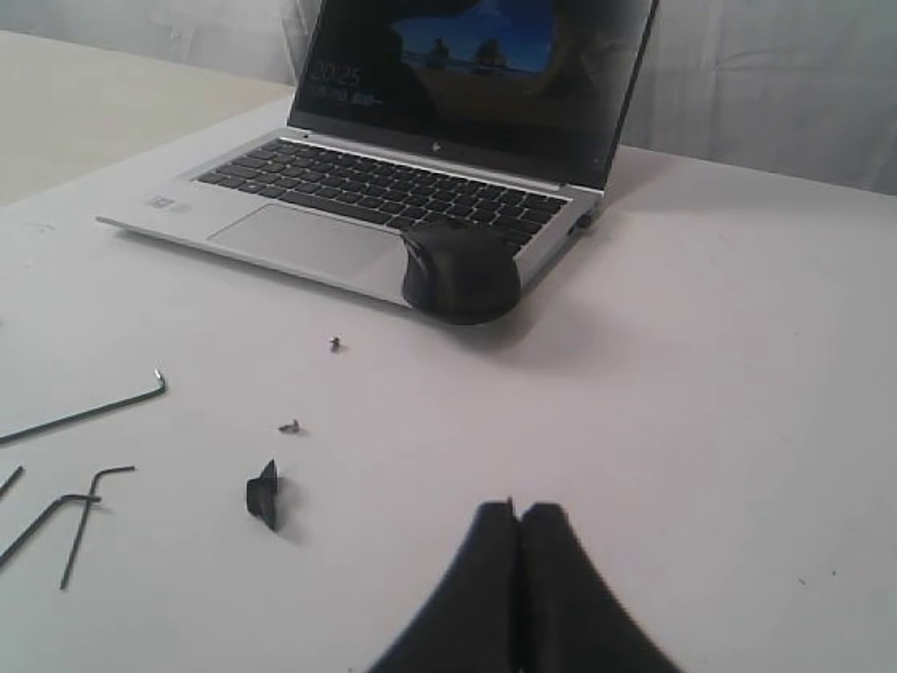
How far should the jaws open to grab the black mouse near x=460, y=281 (inches)? Leave out the unit.

2.6

The black mouse near x=460, y=281 is how far from the camera (inches)? Leave out the unit.

17.3

Camera-to-laptop near x=465, y=111 range (inches)? Leave out the unit.

25.2

